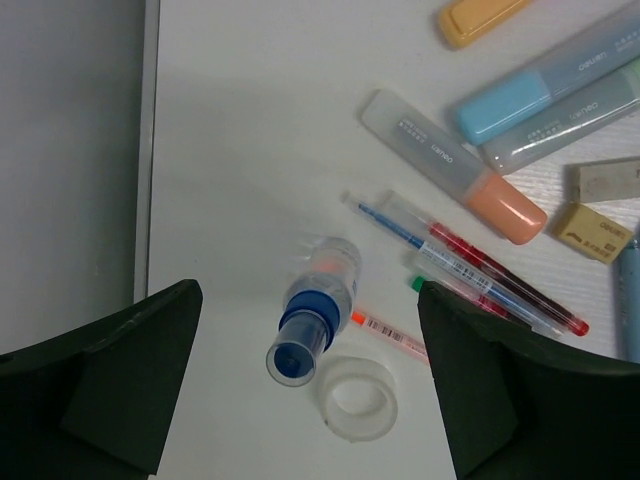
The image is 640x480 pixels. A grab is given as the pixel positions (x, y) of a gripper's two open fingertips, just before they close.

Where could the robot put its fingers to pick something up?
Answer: [[264, 292], [362, 344]]

